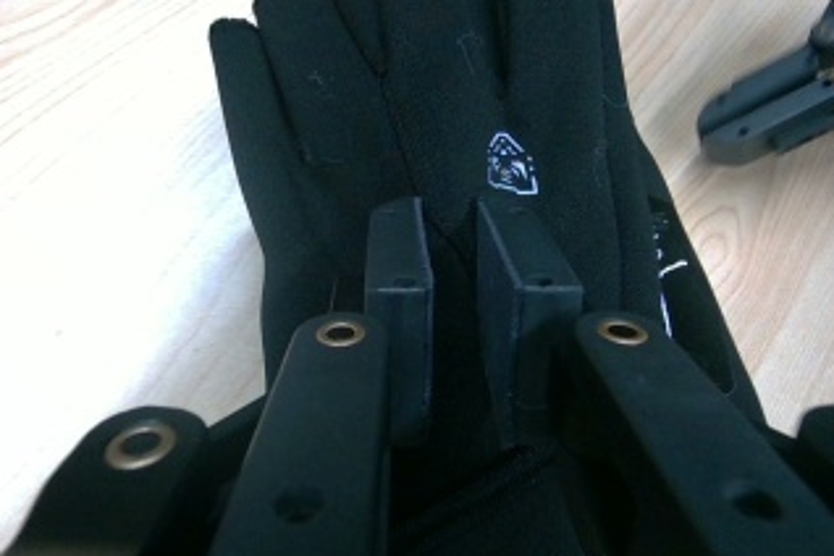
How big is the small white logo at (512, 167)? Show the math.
Real size ≈ 1.0 cm
Opposite edges: (512, 140), (512, 190)
Size in pixels = 190 − 140 = 50 px
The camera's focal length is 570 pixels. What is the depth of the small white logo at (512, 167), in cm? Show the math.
Distance = focal length × real size ÷ size in pixels = 570 × 1.0 ÷ 50 = 11.4 cm
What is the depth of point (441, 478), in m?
0.098
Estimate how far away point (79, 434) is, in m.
0.147
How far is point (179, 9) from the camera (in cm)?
20.1
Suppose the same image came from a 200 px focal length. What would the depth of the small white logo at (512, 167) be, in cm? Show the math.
Distance = focal length × real size ÷ size in pixels = 200 × 1.0 ÷ 50 = 4.0 cm
